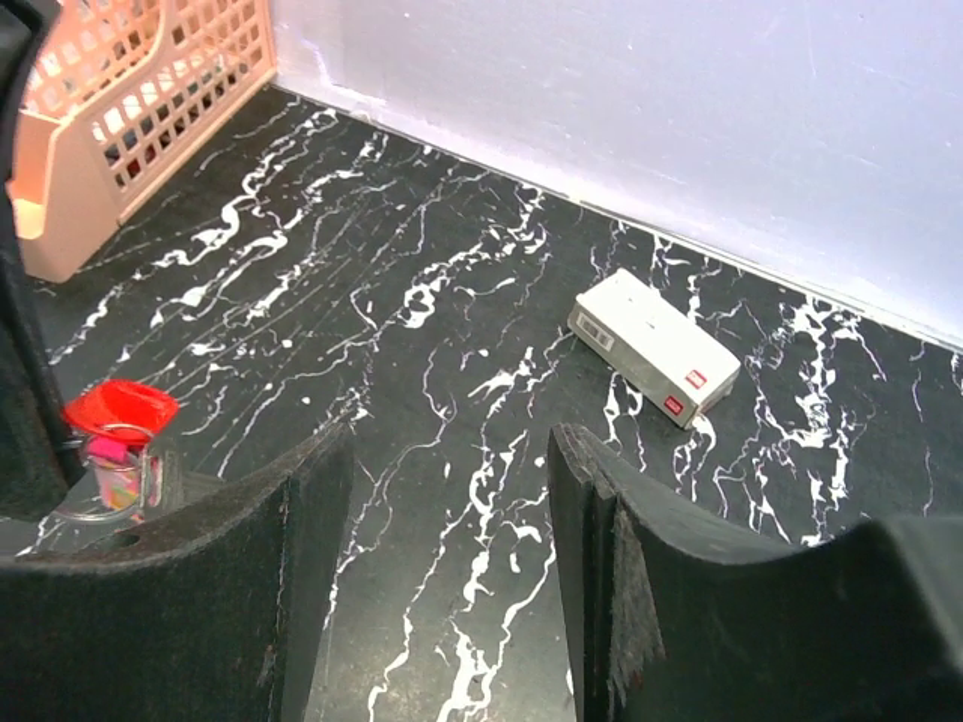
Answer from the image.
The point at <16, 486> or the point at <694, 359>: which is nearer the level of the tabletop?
The point at <694, 359>
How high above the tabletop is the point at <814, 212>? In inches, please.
2.0 inches
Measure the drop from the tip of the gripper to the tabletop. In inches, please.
8.1 inches
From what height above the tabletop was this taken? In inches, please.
13.3 inches
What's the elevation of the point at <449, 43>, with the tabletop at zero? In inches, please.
3.2 inches
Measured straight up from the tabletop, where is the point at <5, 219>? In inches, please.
9.7 inches
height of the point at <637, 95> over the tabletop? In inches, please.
3.6 inches
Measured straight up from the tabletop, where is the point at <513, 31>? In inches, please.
4.2 inches
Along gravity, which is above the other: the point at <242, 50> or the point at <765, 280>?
The point at <242, 50>
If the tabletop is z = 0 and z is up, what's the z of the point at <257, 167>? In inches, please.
0.0 inches
